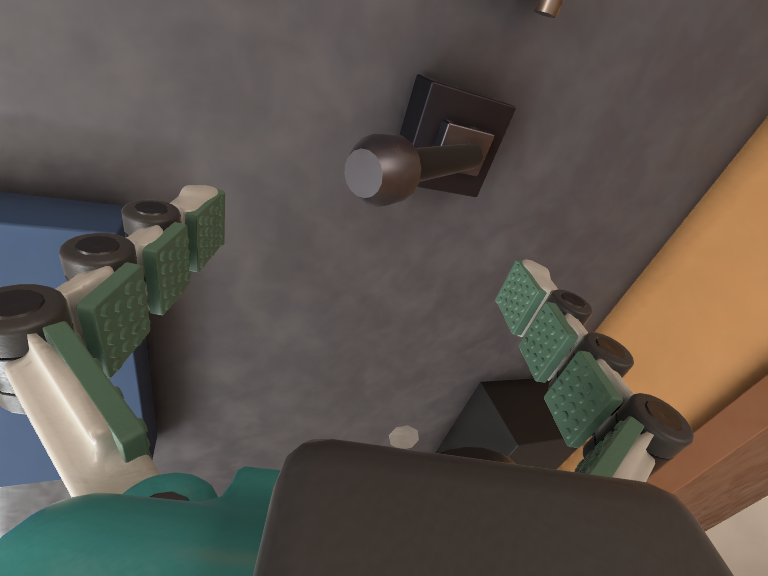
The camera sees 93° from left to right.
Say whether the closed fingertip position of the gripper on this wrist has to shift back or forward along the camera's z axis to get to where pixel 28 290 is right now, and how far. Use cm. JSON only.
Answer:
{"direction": "back", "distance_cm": 7.7}

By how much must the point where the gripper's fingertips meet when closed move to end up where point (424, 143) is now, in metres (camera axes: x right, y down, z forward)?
(0.041, -0.115, 0.182)

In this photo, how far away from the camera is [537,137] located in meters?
0.403

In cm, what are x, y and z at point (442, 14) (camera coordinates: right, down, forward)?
(4.9, -22.9, 30.6)

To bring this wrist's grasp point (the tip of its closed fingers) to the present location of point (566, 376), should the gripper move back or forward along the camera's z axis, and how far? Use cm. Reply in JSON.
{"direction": "back", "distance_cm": 4.0}

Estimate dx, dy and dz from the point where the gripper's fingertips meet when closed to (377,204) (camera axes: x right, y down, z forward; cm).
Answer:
(0.1, -3.3, 6.3)

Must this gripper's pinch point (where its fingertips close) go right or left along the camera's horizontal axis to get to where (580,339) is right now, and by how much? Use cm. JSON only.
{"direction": "right", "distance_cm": 6.7}

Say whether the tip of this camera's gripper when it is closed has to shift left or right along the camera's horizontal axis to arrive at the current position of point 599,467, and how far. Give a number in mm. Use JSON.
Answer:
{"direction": "right", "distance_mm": 48}

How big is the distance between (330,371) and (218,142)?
34.6 cm

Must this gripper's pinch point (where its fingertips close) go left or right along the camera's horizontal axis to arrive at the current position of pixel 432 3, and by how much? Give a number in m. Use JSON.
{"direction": "right", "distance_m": 0.044}

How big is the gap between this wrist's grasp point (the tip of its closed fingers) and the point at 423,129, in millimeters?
218

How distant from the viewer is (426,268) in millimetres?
475

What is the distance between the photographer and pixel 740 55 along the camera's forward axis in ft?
1.353

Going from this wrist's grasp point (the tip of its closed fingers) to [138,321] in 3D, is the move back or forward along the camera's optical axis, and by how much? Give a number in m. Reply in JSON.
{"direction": "back", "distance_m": 0.056}

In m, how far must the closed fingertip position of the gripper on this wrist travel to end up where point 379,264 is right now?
0.301

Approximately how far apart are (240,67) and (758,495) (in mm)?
1270

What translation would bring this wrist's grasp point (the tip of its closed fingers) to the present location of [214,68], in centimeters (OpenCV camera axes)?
(-12.8, -15.6, 13.7)

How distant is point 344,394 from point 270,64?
0.461m

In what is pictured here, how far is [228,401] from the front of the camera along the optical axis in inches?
20.60

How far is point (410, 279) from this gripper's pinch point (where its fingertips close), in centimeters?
33.2
